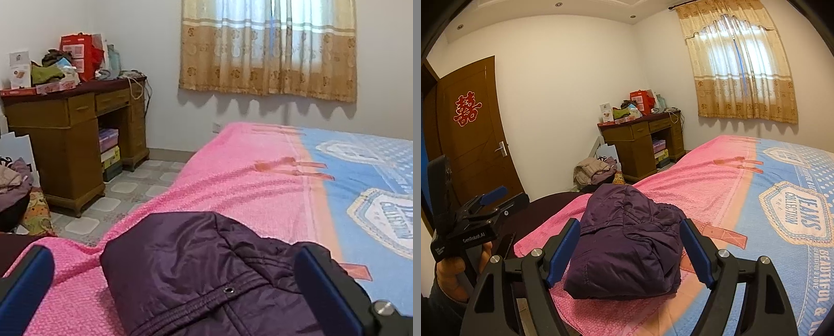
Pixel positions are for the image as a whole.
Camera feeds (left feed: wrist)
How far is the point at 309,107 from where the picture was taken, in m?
2.14m

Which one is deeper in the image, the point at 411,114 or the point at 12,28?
the point at 411,114

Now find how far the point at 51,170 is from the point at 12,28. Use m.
0.98m

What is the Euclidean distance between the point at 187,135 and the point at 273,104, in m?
0.77m

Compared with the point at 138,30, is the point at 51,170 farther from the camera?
nope

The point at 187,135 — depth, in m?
2.42m

